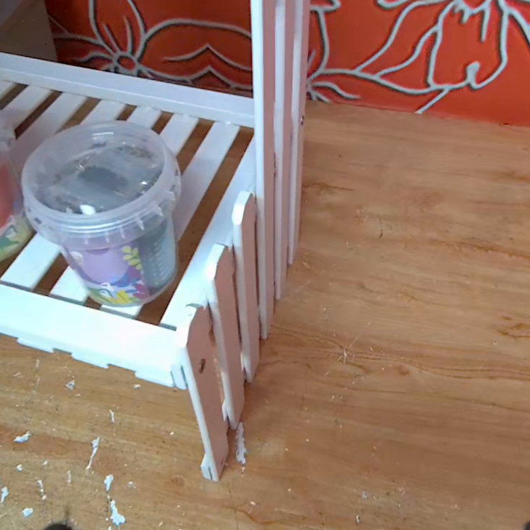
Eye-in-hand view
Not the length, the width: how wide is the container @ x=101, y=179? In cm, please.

approx. 6.4 cm

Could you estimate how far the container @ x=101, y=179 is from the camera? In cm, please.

approx. 23.4 cm

